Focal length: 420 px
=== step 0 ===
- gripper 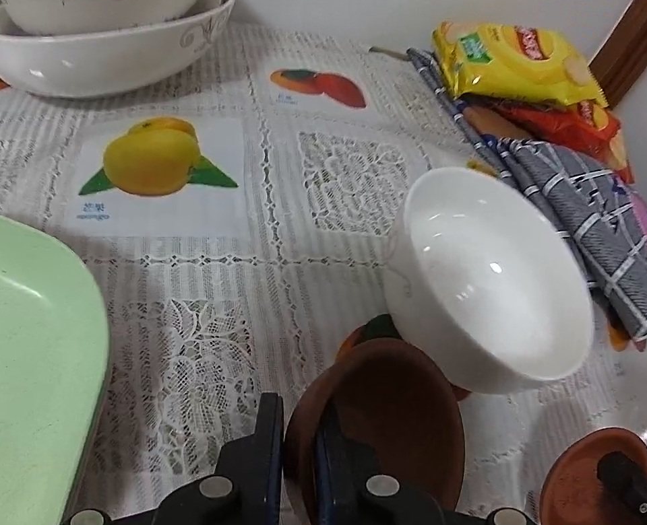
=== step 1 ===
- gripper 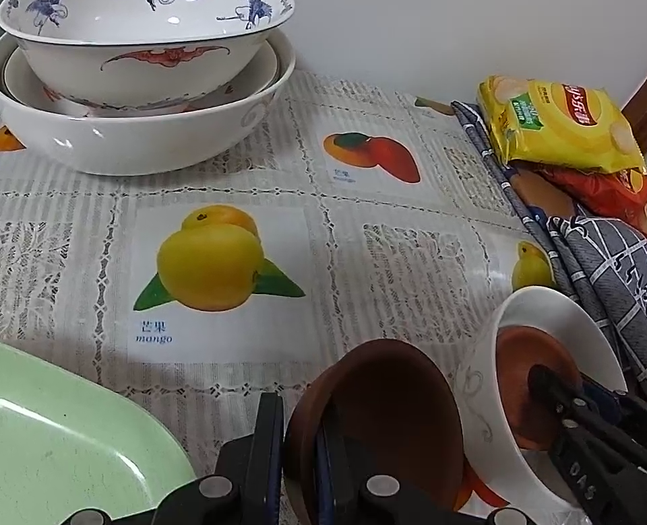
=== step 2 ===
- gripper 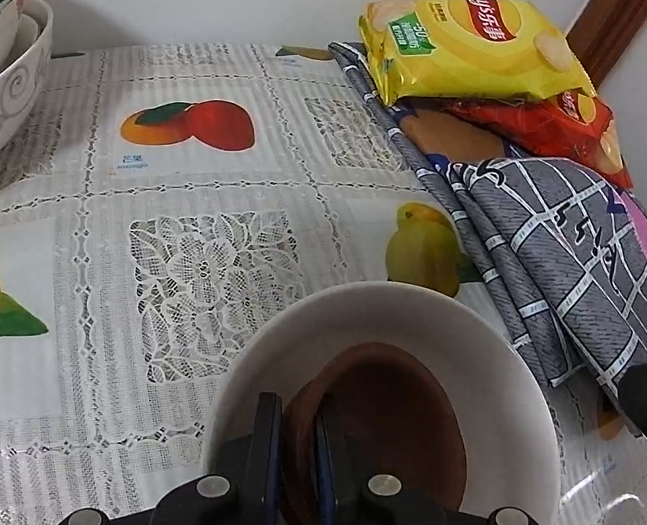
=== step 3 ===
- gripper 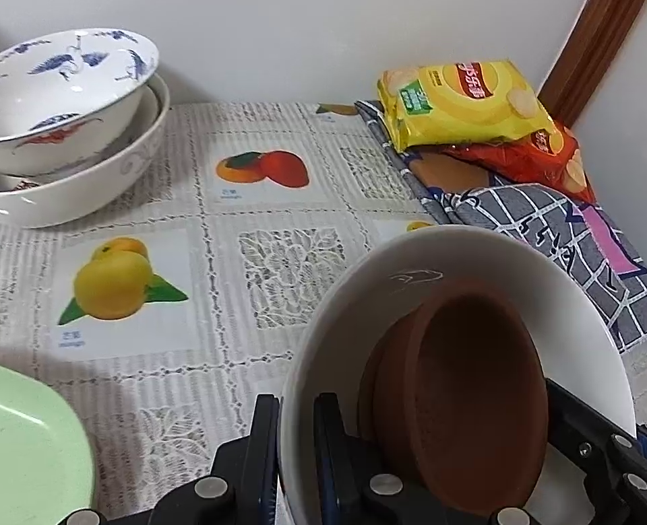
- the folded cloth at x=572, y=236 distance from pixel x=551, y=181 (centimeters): 8.7
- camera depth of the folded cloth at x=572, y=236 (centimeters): 36.7
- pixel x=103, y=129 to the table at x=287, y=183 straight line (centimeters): 16.7
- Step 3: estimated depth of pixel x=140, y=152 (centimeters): 25.4
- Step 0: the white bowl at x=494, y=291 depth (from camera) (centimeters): 23.5
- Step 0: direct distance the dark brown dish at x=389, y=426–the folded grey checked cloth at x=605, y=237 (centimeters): 23.7
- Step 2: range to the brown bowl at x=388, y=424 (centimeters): 13.0
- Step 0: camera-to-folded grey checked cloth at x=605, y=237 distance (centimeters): 25.5
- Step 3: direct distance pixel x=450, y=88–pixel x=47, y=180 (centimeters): 37.7
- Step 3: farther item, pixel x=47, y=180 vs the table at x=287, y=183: table at x=287, y=183
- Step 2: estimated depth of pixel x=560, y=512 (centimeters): 16.6
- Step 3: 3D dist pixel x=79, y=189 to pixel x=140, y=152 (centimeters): 4.9
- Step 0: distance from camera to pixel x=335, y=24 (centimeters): 40.4
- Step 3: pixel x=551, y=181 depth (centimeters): 42.2
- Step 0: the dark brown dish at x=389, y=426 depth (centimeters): 13.0
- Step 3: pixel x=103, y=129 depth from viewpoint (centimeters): 23.5
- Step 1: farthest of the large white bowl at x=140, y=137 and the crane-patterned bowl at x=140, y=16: crane-patterned bowl
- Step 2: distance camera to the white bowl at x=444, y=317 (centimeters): 14.2
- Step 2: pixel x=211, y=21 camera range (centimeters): 29.8
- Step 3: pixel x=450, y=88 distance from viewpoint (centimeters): 39.0
